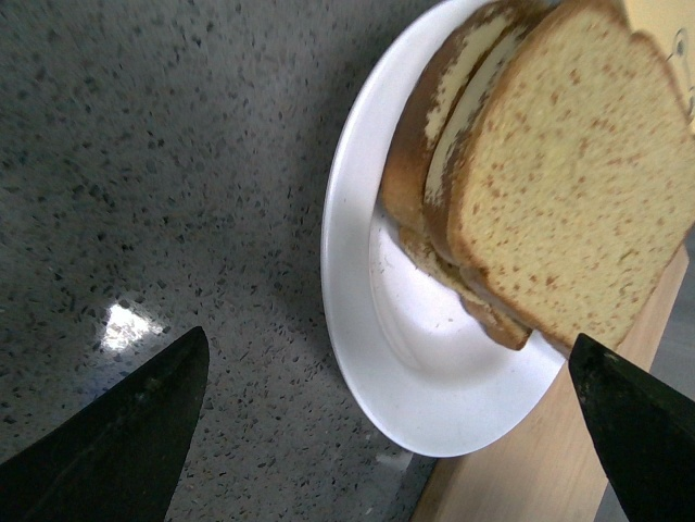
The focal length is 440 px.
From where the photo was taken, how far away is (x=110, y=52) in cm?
11.6

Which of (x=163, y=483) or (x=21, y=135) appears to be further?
(x=21, y=135)

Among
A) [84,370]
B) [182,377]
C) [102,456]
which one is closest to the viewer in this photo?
[102,456]

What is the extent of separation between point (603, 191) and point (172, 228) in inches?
6.06

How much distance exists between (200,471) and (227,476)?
0.012 m

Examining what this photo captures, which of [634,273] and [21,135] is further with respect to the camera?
[634,273]

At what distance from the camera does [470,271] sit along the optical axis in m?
0.150

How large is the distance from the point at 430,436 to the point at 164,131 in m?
0.150

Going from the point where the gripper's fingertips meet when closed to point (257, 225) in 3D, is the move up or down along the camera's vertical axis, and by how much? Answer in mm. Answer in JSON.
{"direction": "up", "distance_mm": 33}

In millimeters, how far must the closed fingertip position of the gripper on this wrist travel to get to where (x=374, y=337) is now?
57

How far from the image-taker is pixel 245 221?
0.148m

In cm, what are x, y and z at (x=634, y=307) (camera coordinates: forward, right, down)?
(19.6, 13.1, 1.8)

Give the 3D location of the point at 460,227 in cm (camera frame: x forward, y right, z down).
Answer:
(13.5, 3.5, -1.2)

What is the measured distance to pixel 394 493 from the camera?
21.5 centimetres

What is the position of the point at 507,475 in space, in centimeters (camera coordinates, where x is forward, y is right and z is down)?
(25.4, 9.5, 12.3)

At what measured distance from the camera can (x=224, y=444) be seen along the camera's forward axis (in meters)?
0.153

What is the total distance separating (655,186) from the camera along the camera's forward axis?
0.176 metres

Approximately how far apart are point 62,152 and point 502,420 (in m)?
0.210

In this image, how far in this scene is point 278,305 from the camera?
16.1 centimetres

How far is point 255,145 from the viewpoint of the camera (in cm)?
14.6

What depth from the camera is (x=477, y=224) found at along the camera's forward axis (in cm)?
13.7

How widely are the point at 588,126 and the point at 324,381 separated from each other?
0.137 meters

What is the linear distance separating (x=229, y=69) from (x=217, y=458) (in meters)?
0.131

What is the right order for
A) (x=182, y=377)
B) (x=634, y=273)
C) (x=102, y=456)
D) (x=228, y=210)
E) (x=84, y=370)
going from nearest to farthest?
1. (x=102, y=456)
2. (x=182, y=377)
3. (x=84, y=370)
4. (x=228, y=210)
5. (x=634, y=273)

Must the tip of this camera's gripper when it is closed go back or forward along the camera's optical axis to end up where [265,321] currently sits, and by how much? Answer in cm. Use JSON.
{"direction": "forward", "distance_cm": 5.7}

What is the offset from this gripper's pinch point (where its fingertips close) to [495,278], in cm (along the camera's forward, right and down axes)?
(4.5, 4.0, -1.5)
